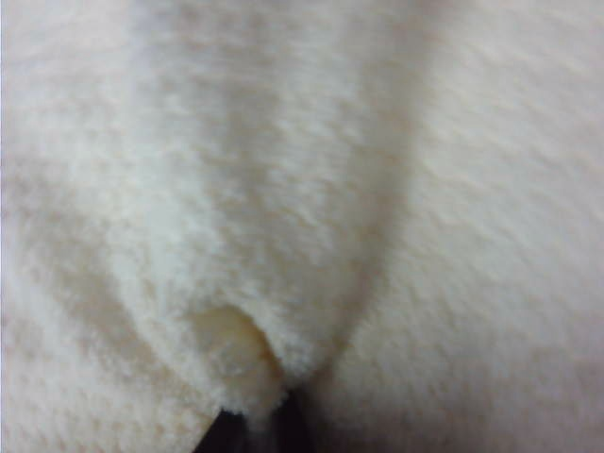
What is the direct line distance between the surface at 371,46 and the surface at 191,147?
0.045 m

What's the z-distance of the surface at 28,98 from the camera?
0.115 m

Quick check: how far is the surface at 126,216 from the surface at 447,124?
0.077 m

